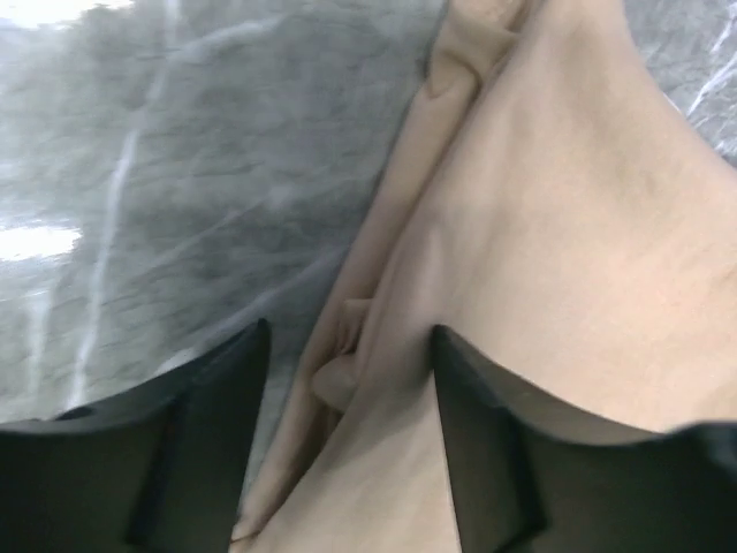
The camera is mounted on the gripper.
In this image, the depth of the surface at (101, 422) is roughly 6.9 centimeters.
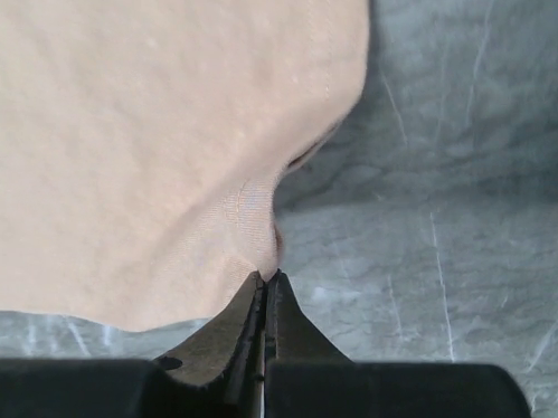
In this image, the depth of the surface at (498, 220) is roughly 17.9 centimeters.
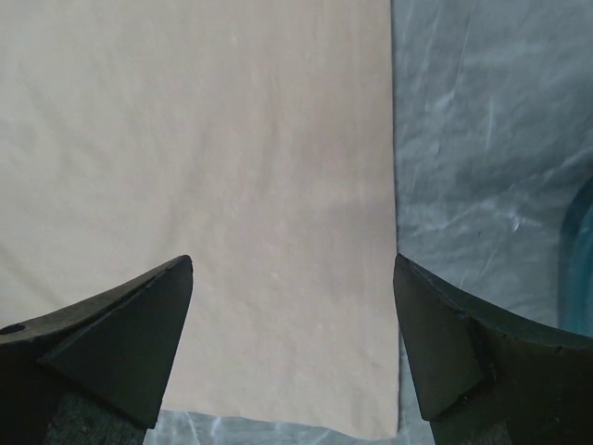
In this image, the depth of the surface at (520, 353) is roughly 6.1 centimeters.
